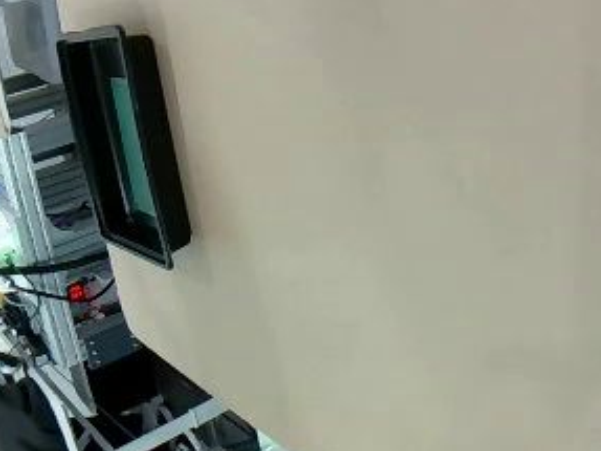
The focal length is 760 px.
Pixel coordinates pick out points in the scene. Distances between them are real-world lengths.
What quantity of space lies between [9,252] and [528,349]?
1.571m

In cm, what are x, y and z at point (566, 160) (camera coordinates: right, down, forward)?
(10.8, -2.7, 29.0)

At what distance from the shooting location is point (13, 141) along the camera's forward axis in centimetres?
158.6

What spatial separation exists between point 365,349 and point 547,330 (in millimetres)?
144

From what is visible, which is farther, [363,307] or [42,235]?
[42,235]

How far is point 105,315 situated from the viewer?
191.4 centimetres

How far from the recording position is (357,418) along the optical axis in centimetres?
48.1

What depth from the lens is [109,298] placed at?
6.656 feet

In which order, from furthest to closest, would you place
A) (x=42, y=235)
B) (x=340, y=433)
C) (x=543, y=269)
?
(x=42, y=235) → (x=340, y=433) → (x=543, y=269)

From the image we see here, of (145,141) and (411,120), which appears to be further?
(145,141)

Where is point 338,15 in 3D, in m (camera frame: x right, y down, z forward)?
(0.019, -0.107, 0.372)

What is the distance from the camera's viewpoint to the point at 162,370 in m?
2.671

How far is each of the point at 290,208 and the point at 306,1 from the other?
0.134 m

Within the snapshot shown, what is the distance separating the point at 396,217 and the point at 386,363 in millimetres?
100

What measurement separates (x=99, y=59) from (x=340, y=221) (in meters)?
0.301

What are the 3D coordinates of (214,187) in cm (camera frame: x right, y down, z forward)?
(-6.1, -2.7, 53.3)

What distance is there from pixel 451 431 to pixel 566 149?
188 mm

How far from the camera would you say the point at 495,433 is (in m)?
0.376

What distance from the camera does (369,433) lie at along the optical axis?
1.557 feet

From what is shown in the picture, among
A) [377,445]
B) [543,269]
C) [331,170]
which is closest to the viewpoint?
[543,269]

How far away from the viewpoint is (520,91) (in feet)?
0.977

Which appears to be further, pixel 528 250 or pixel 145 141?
pixel 145 141

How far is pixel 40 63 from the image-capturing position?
182.2cm
